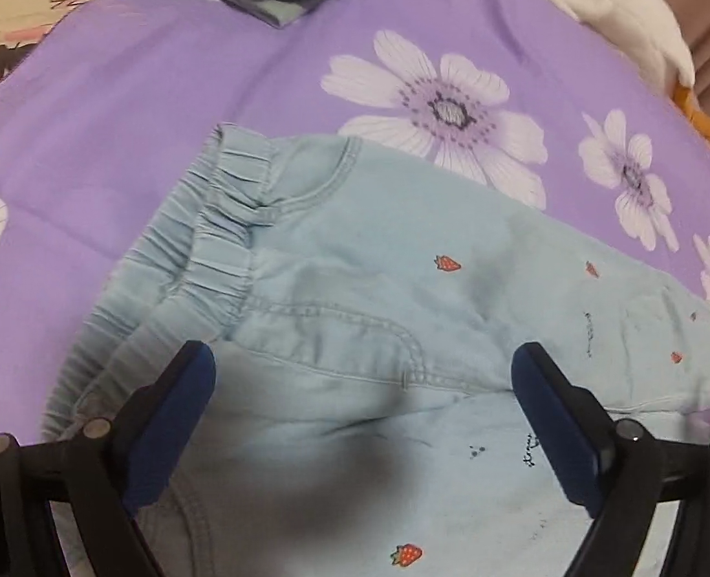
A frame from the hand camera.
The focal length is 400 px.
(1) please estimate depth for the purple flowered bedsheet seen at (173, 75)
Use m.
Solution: roughly 0.233 m
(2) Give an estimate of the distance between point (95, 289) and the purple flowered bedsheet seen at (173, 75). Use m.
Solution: roughly 0.166 m
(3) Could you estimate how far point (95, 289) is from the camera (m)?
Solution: roughly 0.167 m
